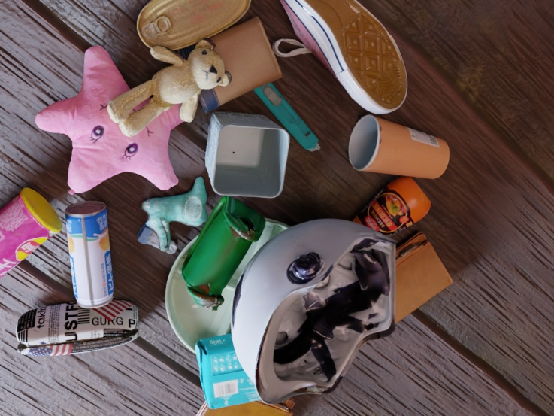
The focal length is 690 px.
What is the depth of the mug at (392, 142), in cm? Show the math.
Endpoints: (349, 140), (449, 153)
True size ≈ 14.1 cm
Size in pixels = sqrt((449 - 349)^2 + (153 - 140)^2) = 101 px
Distance from the camera = focal length * true size / size in pixels = 690 * 14.1 / 101 = 96.3 cm
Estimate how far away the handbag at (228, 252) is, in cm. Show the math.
Endpoints: (250, 207), (194, 302)
True size ≈ 14.2 cm
Size in pixels = sqrt((250 - 194)^2 + (302 - 207)^2) = 110 px
Distance from the camera = focal length * true size / size in pixels = 690 * 14.2 / 110 = 89.1 cm
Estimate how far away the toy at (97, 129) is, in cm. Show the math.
Endpoints: (34, 121), (182, 122)
True size ≈ 18.6 cm
Size in pixels = sqrt((182 - 34)^2 + (122 - 121)^2) = 148 px
Distance from the camera = focal length * true size / size in pixels = 690 * 18.6 / 148 = 86.7 cm
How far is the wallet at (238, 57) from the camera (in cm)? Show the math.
Endpoints: (199, 102), (279, 64)
True size ≈ 11.4 cm
Size in pixels = sqrt((279 - 199)^2 + (102 - 64)^2) = 89 px
Distance from the camera = focal length * true size / size in pixels = 690 * 11.4 / 89 = 88.4 cm
